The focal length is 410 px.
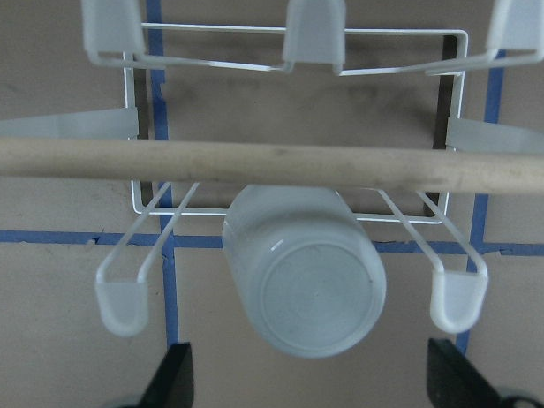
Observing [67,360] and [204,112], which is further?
[67,360]

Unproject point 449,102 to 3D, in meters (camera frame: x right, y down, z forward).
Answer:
(0.126, -0.072, 0.289)

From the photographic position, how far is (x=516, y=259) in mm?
314

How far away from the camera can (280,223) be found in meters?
0.163

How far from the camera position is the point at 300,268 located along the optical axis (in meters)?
0.155

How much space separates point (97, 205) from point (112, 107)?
0.251 ft

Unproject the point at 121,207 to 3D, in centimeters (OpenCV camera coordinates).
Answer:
(-11.6, 0.2, 31.9)

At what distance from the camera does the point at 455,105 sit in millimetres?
286

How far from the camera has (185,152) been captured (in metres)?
0.130

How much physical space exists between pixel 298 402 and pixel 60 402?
0.692 ft

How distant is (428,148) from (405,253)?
0.081 meters

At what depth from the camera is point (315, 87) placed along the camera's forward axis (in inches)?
11.46

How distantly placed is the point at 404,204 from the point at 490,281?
9.4 cm

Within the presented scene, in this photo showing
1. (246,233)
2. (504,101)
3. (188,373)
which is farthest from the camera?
(504,101)

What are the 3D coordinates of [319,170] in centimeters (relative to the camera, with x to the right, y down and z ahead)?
(1.5, -1.0, 12.8)

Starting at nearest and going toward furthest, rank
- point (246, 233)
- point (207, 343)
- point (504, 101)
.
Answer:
point (246, 233)
point (504, 101)
point (207, 343)

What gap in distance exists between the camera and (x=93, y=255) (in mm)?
330

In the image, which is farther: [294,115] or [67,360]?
[67,360]

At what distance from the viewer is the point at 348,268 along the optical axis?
0.509ft

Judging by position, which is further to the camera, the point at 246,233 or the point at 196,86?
the point at 196,86

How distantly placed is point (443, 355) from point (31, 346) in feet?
1.149

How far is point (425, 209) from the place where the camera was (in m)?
0.307

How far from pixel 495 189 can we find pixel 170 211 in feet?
0.776
